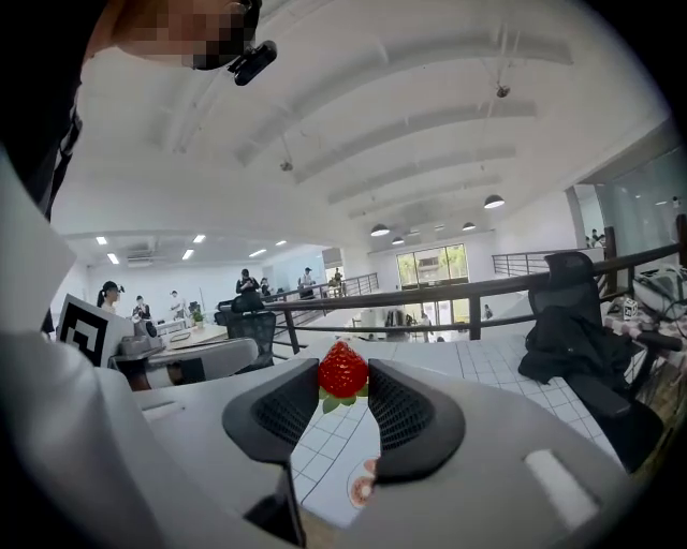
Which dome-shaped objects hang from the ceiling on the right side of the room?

Pendant lamps

Can you tell how far the spot at column 304, row 205 is from the camera?

Around 4.13 meters.

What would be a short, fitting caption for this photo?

Gripper holding a strawberry in an open office

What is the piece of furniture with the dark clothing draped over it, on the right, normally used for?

Sitting on

Please identify which of the spot at column 399, row 194 and the strawberry located at column 341, row 369 is nearest the camera.

I'd say the strawberry located at column 341, row 369.

